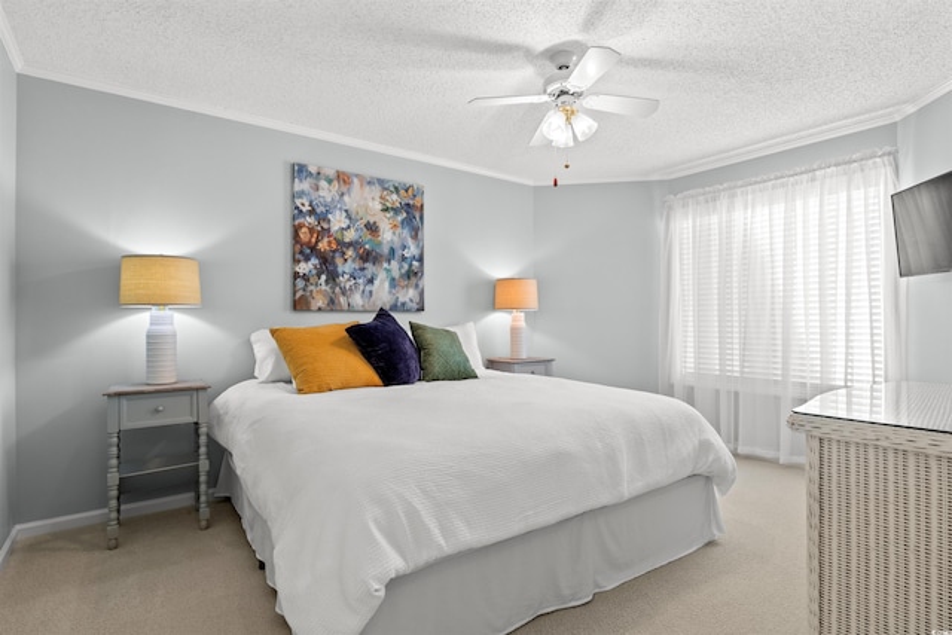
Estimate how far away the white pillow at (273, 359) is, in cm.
314.5
